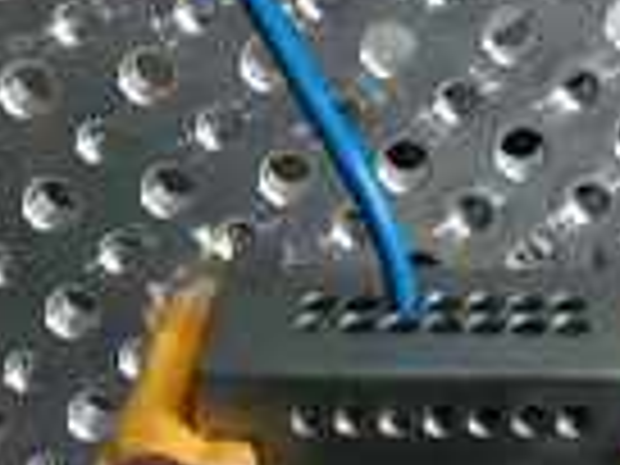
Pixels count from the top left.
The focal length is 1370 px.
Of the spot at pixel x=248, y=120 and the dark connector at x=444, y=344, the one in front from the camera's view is the dark connector at x=444, y=344.
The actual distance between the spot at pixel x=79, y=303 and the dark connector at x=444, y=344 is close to 139 mm.
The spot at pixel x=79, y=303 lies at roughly 246 mm from the camera.
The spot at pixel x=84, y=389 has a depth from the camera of 248 mm.
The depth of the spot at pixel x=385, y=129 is 228 mm.
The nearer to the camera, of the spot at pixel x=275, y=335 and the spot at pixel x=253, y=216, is the spot at pixel x=275, y=335.
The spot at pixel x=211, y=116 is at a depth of 230 mm.
